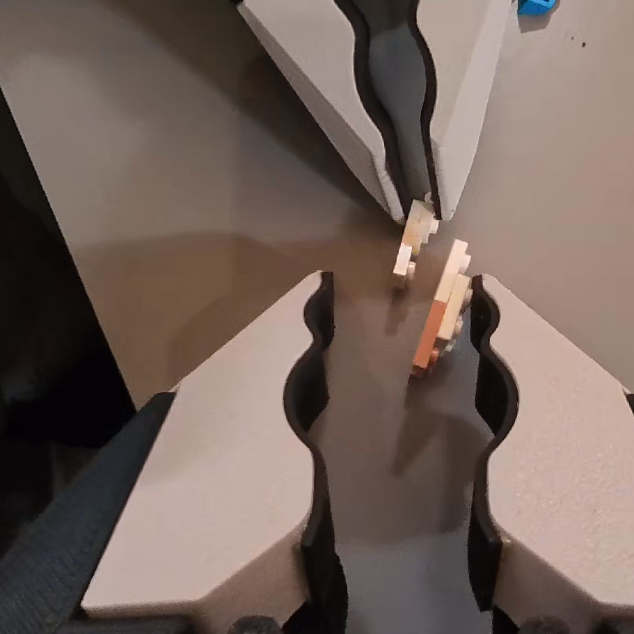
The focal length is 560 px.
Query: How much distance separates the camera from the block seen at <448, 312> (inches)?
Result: The camera is 5.2in from the block seen at <448, 312>.
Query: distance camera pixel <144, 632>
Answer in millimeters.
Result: The camera is 64mm from pixel <144, 632>.
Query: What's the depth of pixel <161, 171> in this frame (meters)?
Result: That's 0.172m.
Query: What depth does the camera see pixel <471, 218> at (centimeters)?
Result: The depth is 15.7cm.
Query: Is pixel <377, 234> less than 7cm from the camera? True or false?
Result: False
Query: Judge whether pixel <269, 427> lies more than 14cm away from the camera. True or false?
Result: False
